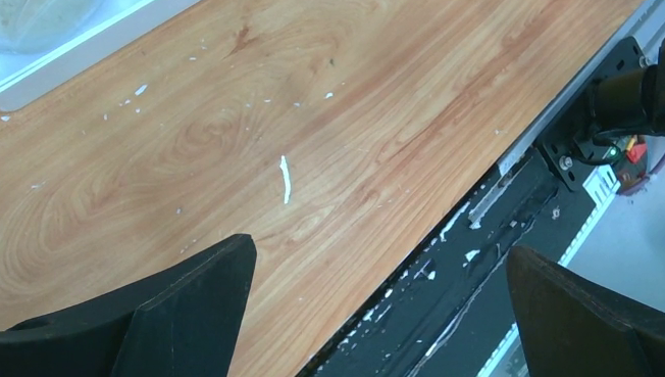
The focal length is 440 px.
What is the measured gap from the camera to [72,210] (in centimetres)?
27.3

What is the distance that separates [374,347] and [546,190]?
0.23m

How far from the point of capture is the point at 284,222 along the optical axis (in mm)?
317

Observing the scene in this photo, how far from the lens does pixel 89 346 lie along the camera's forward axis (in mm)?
72

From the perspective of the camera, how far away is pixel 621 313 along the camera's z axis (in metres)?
0.08

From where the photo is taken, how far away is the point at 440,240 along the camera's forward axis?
0.36m

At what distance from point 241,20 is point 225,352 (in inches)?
9.75

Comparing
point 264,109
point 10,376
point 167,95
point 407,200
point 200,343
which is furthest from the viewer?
point 407,200

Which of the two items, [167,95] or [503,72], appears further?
[503,72]

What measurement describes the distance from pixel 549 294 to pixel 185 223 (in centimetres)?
24.1

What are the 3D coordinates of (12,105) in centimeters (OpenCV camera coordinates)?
(-17.0, -4.4, 25.5)

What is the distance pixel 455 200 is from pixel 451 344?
0.12 meters

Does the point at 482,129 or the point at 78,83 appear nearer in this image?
the point at 78,83

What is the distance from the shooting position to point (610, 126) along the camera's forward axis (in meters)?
0.41

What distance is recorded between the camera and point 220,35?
308mm

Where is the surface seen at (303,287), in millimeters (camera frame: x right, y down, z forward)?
(-20, 71, 320)

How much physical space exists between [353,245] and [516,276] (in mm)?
210

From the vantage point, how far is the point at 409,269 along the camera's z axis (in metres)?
0.35

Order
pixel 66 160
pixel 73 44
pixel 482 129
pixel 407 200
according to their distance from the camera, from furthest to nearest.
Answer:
pixel 482 129 > pixel 407 200 > pixel 66 160 > pixel 73 44

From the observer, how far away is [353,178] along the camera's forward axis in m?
0.34

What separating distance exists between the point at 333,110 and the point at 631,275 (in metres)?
0.39

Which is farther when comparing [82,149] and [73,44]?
[82,149]

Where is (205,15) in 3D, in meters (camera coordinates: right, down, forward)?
(-0.084, -0.115, 0.305)
